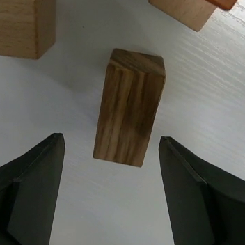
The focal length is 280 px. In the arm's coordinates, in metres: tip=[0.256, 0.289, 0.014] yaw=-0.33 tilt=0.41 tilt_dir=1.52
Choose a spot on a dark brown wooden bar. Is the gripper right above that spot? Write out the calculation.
Dark brown wooden bar: pixel (129, 105)
Where the gripper would land: (109, 138)
Error right in the picture: about 0.011 m
Error up in the picture: about 0.022 m
Picture right, in the arm's axes = (cos(yaw), sin(yaw)) = (cos(-0.33), sin(-0.33)) = (0.946, -0.324)
Picture up, in the arm's axes = (-sin(yaw), cos(yaw)) = (0.324, 0.946)
Move = error right * picture right + error up * picture up = 0.011 * (0.946, -0.324) + 0.022 * (0.324, 0.946) = (0.018, 0.017) m
Goal = tip + move = (0.256, 0.289) + (0.018, 0.017) = (0.274, 0.306) m
Length of the move = sqrt(0.018^2 + 0.017^2) = 0.025 m
Lined up (within 0.02 m)? 0.025 >= 0.02, so no
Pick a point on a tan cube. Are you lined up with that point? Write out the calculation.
Tan cube: pixel (14, 21)
Where the gripper would land: (109, 138)
Error right in the picture: about -0.044 m
Error up in the picture: about 0.063 m
Picture right, in the arm's axes = (cos(yaw), sin(yaw)) = (cos(-0.33), sin(-0.33)) = (0.946, -0.324)
Picture up, in the arm's axes = (-sin(yaw), cos(yaw)) = (0.324, 0.946)
Move = error right * picture right + error up * picture up = -0.044 * (0.946, -0.324) + 0.063 * (0.324, 0.946) = (-0.021, 0.074) m
Goal = tip + move = (0.256, 0.289) + (-0.021, 0.074) = (0.235, 0.363) m
Length of the move = sqrt((-0.021)^2 + 0.074^2) = 0.077 m
Lined up (within 0.02 m)? 0.077 >= 0.02, so no
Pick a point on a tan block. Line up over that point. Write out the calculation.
Tan block: pixel (182, 4)
Where the gripper would land: (109, 138)
Error right in the picture: about 0.033 m
Error up in the picture: about 0.070 m
Picture right, in the arm's axes = (cos(yaw), sin(yaw)) = (cos(-0.33), sin(-0.33)) = (0.946, -0.324)
Picture up, in the arm's axes = (-sin(yaw), cos(yaw)) = (0.324, 0.946)
Move = error right * picture right + error up * picture up = 0.033 * (0.946, -0.324) + 0.070 * (0.324, 0.946) = (0.054, 0.056) m
Goal = tip + move = (0.256, 0.289) + (0.054, 0.056) = (0.310, 0.345) m
Length of the move = sqrt(0.054^2 + 0.056^2) = 0.078 m
Lined up already (within 0.02 m)? 0.078 >= 0.02, so no
